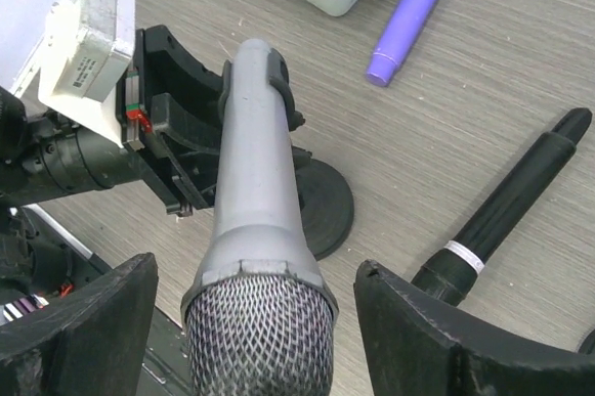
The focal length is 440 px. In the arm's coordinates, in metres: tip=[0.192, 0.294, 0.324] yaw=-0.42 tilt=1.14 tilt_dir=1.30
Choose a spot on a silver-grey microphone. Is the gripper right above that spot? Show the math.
Silver-grey microphone: at (257, 304)
Where the gripper would land: (253, 268)
Gap right in the picture ≈ 0.010 m
Gap up in the picture ≈ -0.013 m
Picture right, in the arm's axes = (cos(yaw), sin(yaw)) = (cos(-0.42), sin(-0.42)) = (0.913, -0.408)
Picture up, in the arm's axes = (-sin(yaw), cos(yaw)) = (0.408, 0.913)
Move = gap right * picture right + gap up * picture up = 0.010 * (0.913, -0.408) + (-0.013) * (0.408, 0.913) = (0.004, -0.016) m
Target = tip + move = (0.192, 0.294) + (0.004, -0.016) = (0.196, 0.278) m
Distance to move = sqrt(0.004^2 + (-0.016)^2) = 0.016 m
Lined up (within 0.02 m)? 0.016 < 0.02, so yes
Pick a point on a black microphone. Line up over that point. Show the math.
Black microphone: at (448, 275)
Where the gripper would land: (253, 268)
Gap right in the picture ≈ 0.083 m
Gap up in the picture ≈ 0.023 m
Picture right, in the arm's axes = (cos(yaw), sin(yaw)) = (cos(-0.42), sin(-0.42)) = (0.913, -0.408)
Picture up, in the arm's axes = (-sin(yaw), cos(yaw)) = (0.408, 0.913)
Move = gap right * picture right + gap up * picture up = 0.083 * (0.913, -0.408) + 0.023 * (0.408, 0.913) = (0.085, -0.013) m
Target = tip + move = (0.192, 0.294) + (0.085, -0.013) = (0.277, 0.281) m
Distance to move = sqrt(0.085^2 + (-0.013)^2) = 0.086 m
Lined up already (within 0.02 m)? 0.086 >= 0.02, so no
